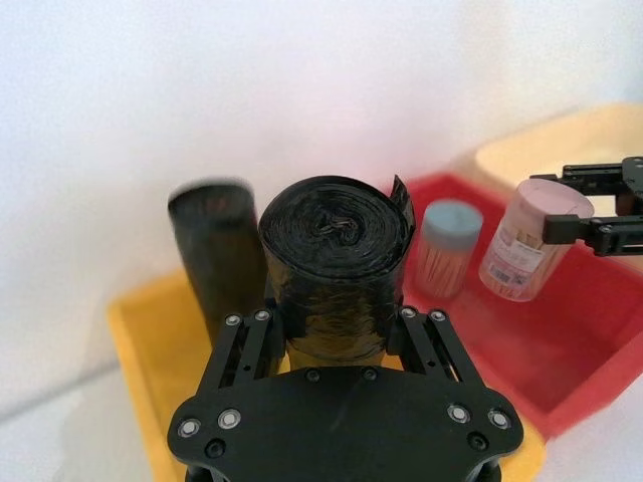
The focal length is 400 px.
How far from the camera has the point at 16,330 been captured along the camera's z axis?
0.272 metres

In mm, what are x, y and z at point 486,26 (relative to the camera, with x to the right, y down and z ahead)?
(167, -217, 394)

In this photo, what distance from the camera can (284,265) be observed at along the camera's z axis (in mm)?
123

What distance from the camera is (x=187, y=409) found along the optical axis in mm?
110

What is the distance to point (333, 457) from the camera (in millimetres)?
96

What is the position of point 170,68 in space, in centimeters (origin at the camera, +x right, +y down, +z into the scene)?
(-9.3, -10.8, 24.3)

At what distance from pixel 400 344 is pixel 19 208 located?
0.772ft

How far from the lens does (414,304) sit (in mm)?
377

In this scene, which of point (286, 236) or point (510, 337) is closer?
point (286, 236)

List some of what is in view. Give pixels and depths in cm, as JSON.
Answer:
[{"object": "garbage bag", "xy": [338, 236], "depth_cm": 12.7}]

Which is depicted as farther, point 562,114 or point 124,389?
point 562,114

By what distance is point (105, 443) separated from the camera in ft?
0.922

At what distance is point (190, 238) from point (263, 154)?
131 mm

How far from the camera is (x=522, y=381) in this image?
1.026ft

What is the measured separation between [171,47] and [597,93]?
0.640 meters

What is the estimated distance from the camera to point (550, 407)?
0.953 ft

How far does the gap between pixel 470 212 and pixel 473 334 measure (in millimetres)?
110
